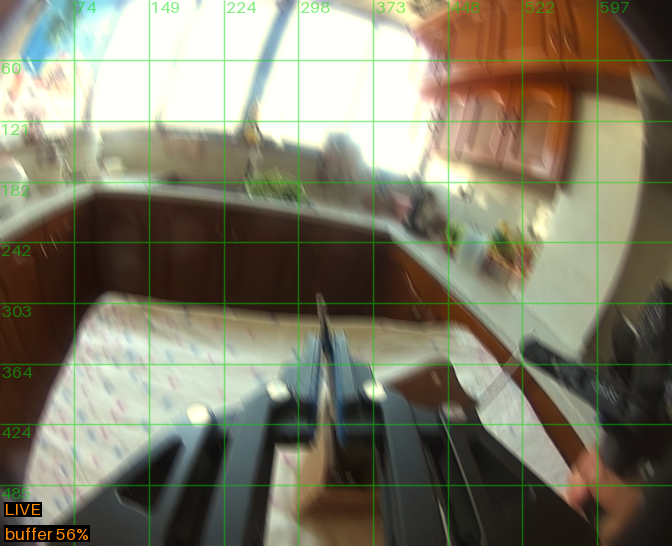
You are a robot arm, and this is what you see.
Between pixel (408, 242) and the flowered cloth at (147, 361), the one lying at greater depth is pixel (408, 242).
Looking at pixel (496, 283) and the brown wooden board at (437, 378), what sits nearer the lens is the brown wooden board at (437, 378).
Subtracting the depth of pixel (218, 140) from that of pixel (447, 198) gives 24 centimeters.
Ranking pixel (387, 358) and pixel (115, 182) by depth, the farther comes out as pixel (115, 182).
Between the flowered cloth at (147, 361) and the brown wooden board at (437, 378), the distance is 35 centimeters.
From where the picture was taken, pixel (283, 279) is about 121 centimeters away.
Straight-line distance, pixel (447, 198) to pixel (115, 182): 196 centimeters.
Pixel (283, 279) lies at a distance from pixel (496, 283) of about 95 centimeters.
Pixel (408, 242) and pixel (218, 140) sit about 122 centimeters from each other.
